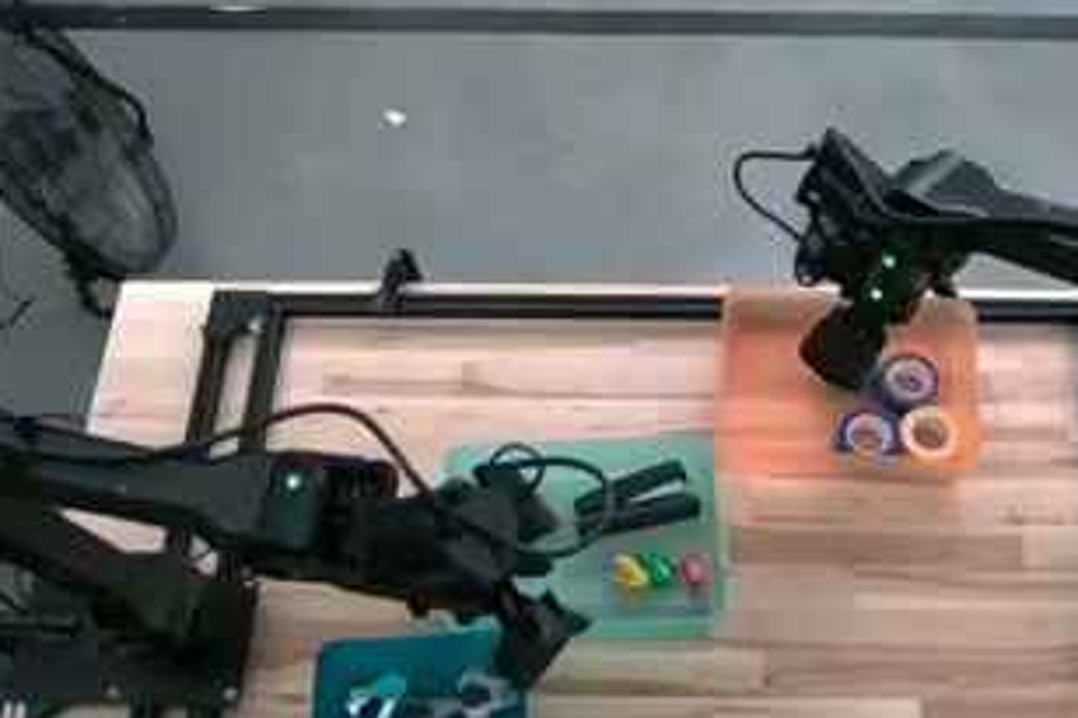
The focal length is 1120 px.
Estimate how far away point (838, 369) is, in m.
1.00
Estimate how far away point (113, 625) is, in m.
0.89
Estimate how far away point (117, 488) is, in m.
0.66
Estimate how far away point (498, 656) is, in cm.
77.2
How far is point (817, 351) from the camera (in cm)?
100.2
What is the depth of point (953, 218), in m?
0.83
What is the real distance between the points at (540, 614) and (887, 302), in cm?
43.7
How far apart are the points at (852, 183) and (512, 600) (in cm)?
44.3
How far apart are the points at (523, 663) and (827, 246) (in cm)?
48.6
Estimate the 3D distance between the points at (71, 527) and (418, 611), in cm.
27.8
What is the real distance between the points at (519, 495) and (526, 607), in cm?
7.8
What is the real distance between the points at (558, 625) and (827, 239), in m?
0.46
